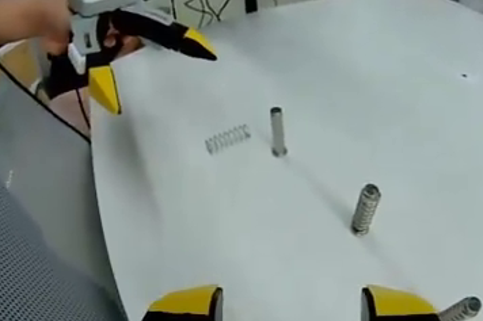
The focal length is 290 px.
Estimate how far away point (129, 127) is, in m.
0.37
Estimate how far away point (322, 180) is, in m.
0.29
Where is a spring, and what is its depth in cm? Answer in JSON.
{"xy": [235, 136], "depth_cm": 33.6}
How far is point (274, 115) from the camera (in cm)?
27.1
